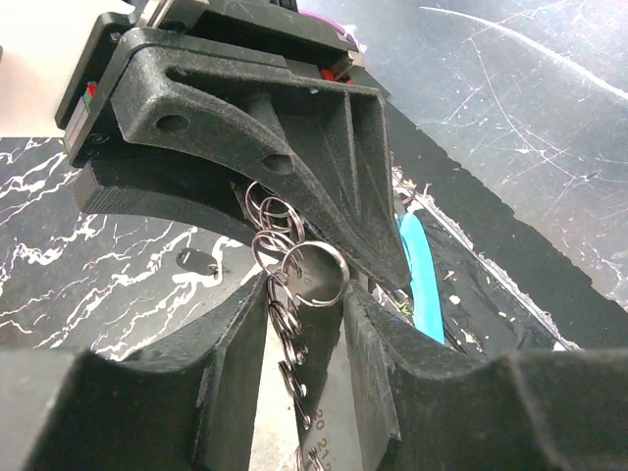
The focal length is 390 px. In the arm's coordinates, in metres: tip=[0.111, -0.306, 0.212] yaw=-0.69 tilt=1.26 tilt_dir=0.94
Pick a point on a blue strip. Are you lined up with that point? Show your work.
Blue strip: pixel (428, 318)
Where the gripper would land, going straight down: (301, 287)
Error right in the image ≈ 0.053 m
Error up in the image ≈ -0.002 m
Image right, in the arm's axes = (cos(yaw), sin(yaw)) = (cos(-0.69), sin(-0.69)) = (0.771, -0.637)
Image up, in the arm's axes = (-sin(yaw), cos(yaw)) = (0.637, 0.771)
Move = error right × image right + error up × image up = 0.053 × (0.771, -0.637) + (-0.002) × (0.637, 0.771) = (0.040, -0.035) m
New position = tip + move = (0.111, -0.306) + (0.040, -0.035) = (0.151, -0.341) m
Distance to move = √(0.040² + (-0.035)²) = 0.053 m
Lined up (within 0.02 m)? 0.053 ≥ 0.02, so no
